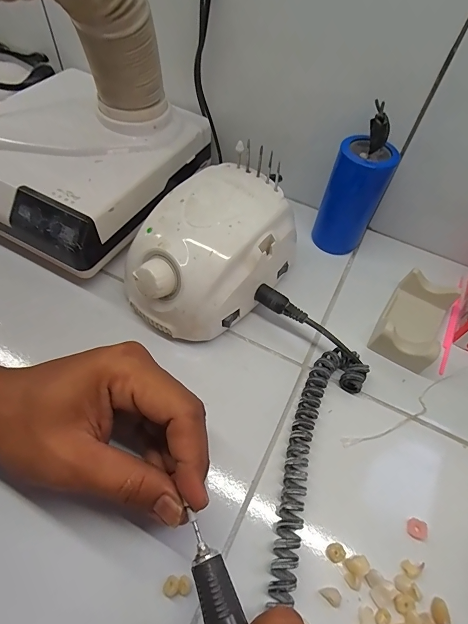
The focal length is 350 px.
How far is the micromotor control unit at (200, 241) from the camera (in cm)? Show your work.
Endpoints: (273, 181), (144, 318)
Actual size: about 16.0 cm
Size in the image = sqrt((273 - 144)^2 + (318 - 181)^2) = 188 px
Depth = focal length * actual size / size in the image = 350 * 16.0 / 188 = 29.8 cm
